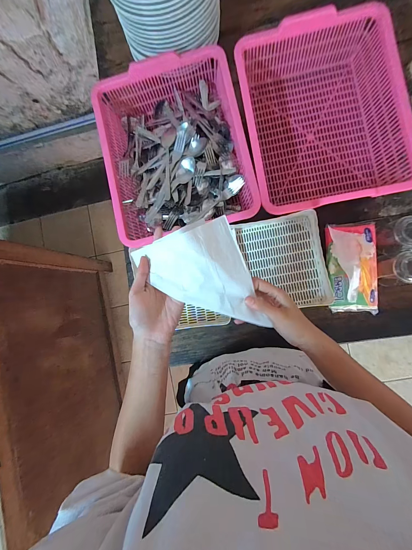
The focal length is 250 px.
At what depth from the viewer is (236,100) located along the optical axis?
0.54 meters

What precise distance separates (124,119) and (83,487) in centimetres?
75.0

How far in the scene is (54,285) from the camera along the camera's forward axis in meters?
0.94

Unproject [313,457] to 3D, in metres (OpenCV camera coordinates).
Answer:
(0.089, 0.150, 0.210)

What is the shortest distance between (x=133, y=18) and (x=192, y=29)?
0.434 feet

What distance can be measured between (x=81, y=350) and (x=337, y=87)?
3.817ft

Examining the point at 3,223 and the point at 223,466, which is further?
the point at 3,223

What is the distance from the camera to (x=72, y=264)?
3.525ft

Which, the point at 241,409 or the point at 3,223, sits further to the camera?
the point at 3,223

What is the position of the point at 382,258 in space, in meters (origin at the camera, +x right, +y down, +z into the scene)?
(0.408, -0.038, 0.588)

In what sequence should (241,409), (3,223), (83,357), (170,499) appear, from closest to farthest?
(170,499), (241,409), (83,357), (3,223)

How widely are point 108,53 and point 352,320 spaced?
3.187ft

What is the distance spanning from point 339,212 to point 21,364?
956mm

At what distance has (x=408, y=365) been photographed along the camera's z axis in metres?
1.25

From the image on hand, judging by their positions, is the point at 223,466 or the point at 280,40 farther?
the point at 280,40

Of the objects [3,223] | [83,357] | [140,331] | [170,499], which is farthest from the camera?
[3,223]

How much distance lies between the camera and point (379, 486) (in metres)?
0.18

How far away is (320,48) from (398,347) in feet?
4.29

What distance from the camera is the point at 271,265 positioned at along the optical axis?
0.62m

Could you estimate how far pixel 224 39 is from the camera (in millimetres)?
678

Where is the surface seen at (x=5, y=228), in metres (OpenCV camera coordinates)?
(-1.212, -0.280, 1.536)

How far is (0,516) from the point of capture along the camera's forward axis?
0.58m

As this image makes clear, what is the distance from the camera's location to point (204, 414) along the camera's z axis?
0.892 feet
